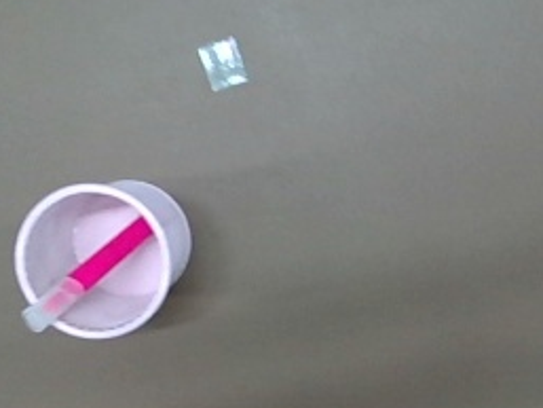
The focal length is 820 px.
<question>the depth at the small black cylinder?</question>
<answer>Not in this picture.</answer>
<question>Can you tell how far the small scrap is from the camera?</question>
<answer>552mm.</answer>
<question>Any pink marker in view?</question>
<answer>Yes.</answer>
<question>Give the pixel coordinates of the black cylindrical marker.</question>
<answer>No black cylindrical marker visible.</answer>
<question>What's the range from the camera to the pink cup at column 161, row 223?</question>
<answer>477mm.</answer>
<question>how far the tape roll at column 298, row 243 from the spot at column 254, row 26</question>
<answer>Tape roll not visible.</answer>
